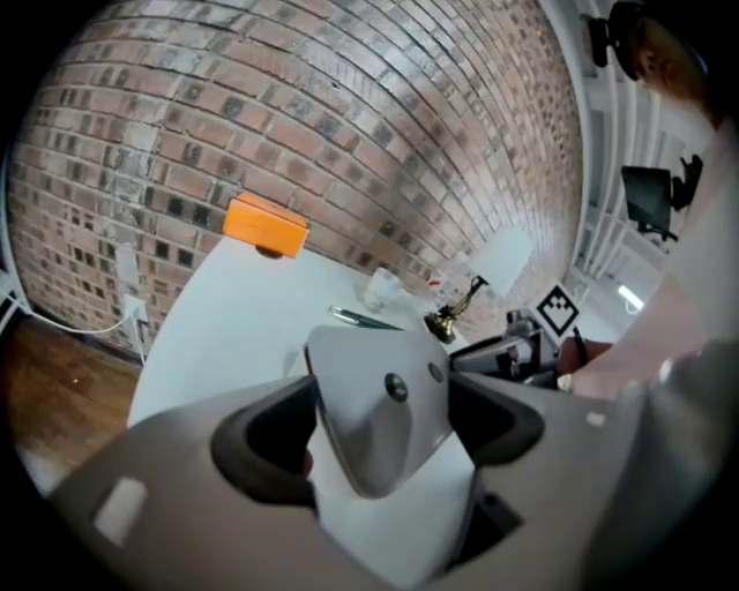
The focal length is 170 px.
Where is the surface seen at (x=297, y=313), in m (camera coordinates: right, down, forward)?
(-0.125, 0.032, 0.265)

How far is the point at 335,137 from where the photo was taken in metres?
0.353

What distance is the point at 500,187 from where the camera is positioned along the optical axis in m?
0.667

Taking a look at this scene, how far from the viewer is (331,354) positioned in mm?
104

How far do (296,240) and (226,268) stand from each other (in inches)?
6.71

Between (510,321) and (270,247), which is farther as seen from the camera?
(270,247)

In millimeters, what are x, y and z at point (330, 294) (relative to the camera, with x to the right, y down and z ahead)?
(-95, 2, 364)

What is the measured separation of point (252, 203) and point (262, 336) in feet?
1.029

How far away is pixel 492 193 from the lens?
0.672m

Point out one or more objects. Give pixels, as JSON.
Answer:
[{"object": "lid", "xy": [374, 393]}]

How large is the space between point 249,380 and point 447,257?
2.848 feet

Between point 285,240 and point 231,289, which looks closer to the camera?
point 231,289

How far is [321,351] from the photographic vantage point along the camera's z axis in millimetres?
103

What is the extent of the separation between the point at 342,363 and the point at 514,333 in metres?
0.258

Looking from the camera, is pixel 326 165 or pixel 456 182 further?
pixel 456 182

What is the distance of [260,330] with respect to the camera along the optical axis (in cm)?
20.1

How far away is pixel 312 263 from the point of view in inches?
16.81

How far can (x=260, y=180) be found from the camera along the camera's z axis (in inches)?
13.55
